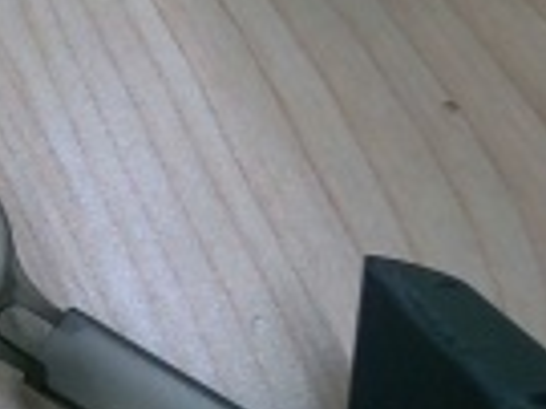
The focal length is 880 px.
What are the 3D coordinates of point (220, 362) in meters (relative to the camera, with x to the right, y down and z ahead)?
(-0.007, 0.020, 0.113)

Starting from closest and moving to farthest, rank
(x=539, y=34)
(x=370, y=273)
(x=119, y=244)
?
(x=370, y=273), (x=119, y=244), (x=539, y=34)

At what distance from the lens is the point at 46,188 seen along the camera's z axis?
12.2cm

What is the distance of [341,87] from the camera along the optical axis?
14.1 centimetres

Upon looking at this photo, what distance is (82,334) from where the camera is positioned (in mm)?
107

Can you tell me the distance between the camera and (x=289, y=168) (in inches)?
5.16

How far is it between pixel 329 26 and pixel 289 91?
0.051ft

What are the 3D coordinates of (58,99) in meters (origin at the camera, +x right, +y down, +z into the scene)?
(-0.033, -0.016, 0.131)

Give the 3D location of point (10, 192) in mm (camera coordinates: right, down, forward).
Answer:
(-37, -2, 121)

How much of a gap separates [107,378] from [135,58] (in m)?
0.054

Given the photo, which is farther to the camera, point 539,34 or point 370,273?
point 539,34

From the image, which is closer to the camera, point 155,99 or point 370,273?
point 370,273

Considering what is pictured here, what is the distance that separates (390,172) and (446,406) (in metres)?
0.059

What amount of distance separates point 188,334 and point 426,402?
40mm

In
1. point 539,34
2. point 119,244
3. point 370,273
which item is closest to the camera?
point 370,273

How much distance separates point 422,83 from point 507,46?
1.7 cm

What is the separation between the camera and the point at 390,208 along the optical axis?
0.130 metres

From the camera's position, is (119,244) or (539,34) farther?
(539,34)

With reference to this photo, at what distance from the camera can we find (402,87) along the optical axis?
143 mm

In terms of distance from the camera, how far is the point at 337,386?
11.4cm

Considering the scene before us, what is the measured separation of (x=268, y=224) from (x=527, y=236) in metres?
0.036

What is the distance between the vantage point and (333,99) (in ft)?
0.457

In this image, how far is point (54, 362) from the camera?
0.105m
